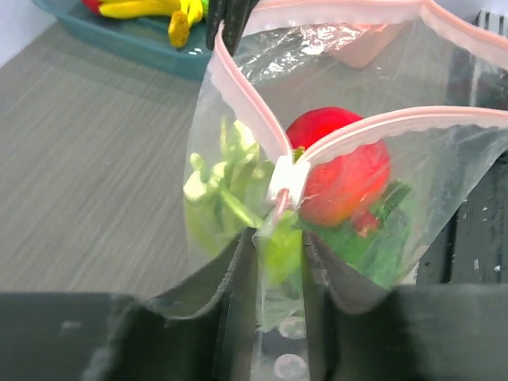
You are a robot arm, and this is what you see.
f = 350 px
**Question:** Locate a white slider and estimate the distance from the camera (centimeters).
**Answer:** [288, 179], 12 centimeters

